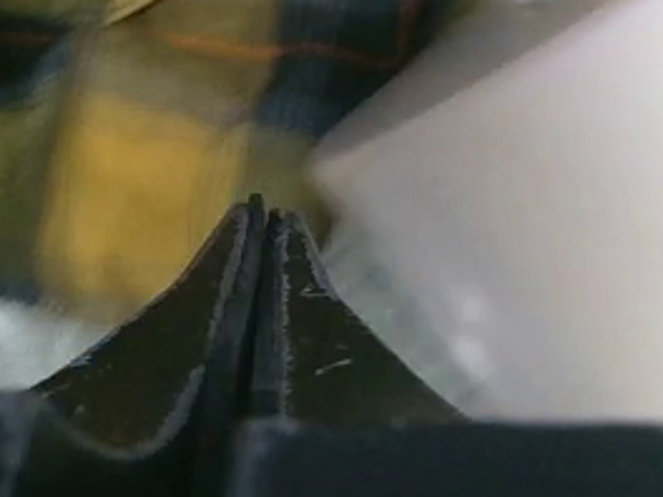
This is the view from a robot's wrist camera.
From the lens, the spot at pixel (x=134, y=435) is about 2.8 inches away.
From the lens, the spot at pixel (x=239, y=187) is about 10.7 inches away.
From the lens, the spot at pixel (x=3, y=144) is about 8.6 inches away.
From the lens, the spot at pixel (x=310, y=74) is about 10.2 inches away.
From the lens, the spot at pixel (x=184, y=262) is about 10.6 inches away.
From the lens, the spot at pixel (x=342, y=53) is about 10.2 inches away.
